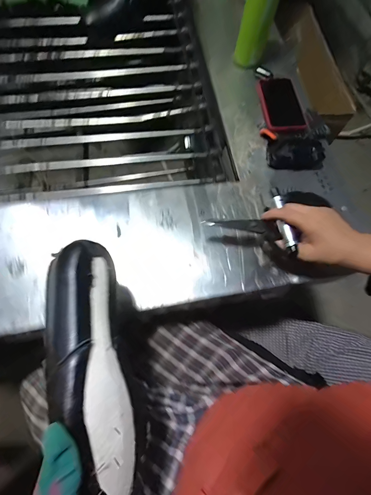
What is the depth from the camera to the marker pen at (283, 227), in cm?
41.7
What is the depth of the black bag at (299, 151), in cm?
52.9
